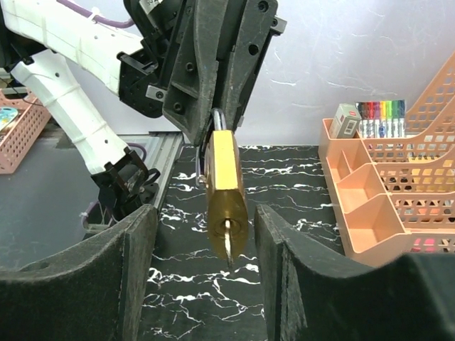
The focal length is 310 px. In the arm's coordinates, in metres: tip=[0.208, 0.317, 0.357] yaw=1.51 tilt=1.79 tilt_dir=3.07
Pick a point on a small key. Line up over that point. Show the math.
Small key: pixel (228, 249)
Where the gripper would land: below the image
Error right in the image ≈ 0.012 m
Error up in the image ≈ -0.027 m (measured parallel to the ground, though from here the point appears above the landing spot)
Image right, in the arm's axes = (cos(yaw), sin(yaw)) = (cos(1.51), sin(1.51)) = (0.061, 0.998)
Image up, in the arm's axes = (-sin(yaw), cos(yaw)) = (-0.998, 0.061)
Move = error right × image right + error up × image up = 0.012 × (0.061, 0.998) + (-0.027) × (-0.998, 0.061) = (0.028, 0.010) m
Goal = tip + move = (0.208, 0.317) + (0.028, 0.010) = (0.236, 0.327) m
Distance to move = √(0.028² + 0.010²) = 0.030 m
Lined up before moving (within 0.02 m)? 0.030 ≥ 0.02, so no
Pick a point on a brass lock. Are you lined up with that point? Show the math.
Brass lock: pixel (226, 192)
Where the gripper would land: below the image
Error right in the image ≈ 0.012 m
Error up in the image ≈ -0.020 m (measured parallel to the ground, though from here the point appears above the landing spot)
Image right, in the arm's axes = (cos(yaw), sin(yaw)) = (cos(1.51), sin(1.51)) = (0.061, 0.998)
Image up, in the arm's axes = (-sin(yaw), cos(yaw)) = (-0.998, 0.061)
Move = error right × image right + error up × image up = 0.012 × (0.061, 0.998) + (-0.020) × (-0.998, 0.061) = (0.021, 0.011) m
Goal = tip + move = (0.208, 0.317) + (0.021, 0.011) = (0.229, 0.328) m
Distance to move = √(0.021² + 0.011²) = 0.024 m
Lined up (within 0.02 m)? 0.024 ≥ 0.02, so no
